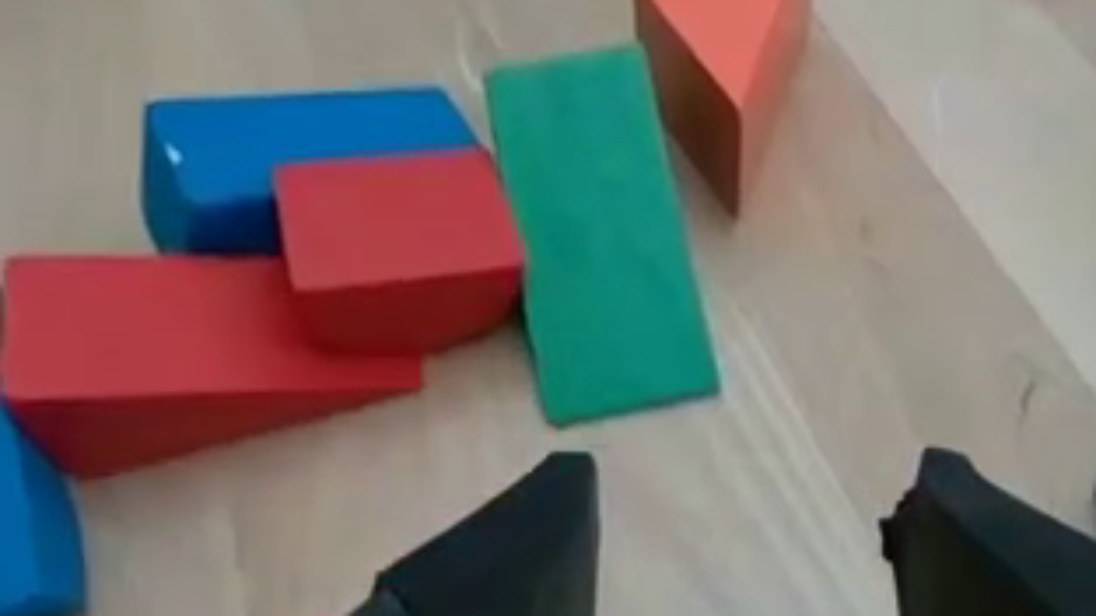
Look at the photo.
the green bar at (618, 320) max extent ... 64 mm
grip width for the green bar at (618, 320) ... 28 mm
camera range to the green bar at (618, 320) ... 196 mm
